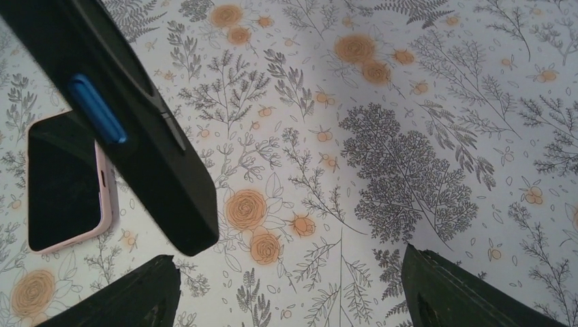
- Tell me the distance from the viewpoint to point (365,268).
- roughly 24.7 cm
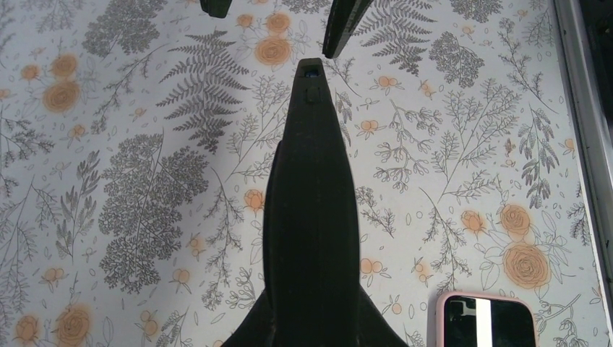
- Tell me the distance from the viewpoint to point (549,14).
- roughly 36.3 cm
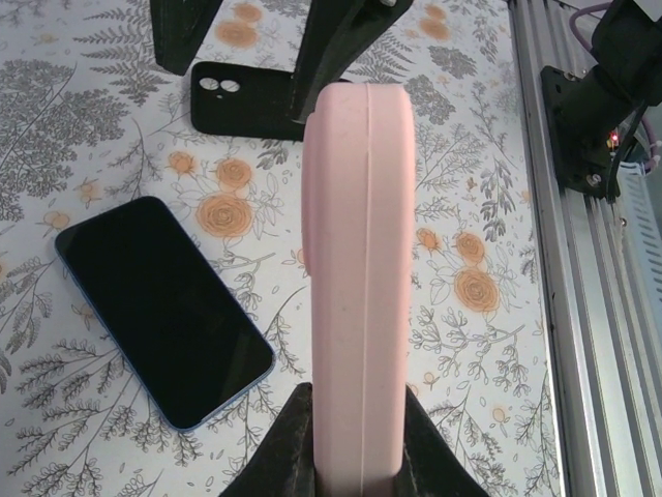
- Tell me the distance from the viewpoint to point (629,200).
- roughly 46.6 cm
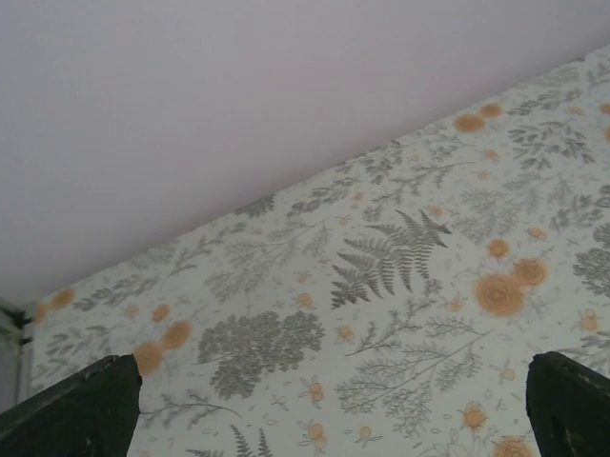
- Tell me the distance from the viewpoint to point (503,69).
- roughly 56.7 cm
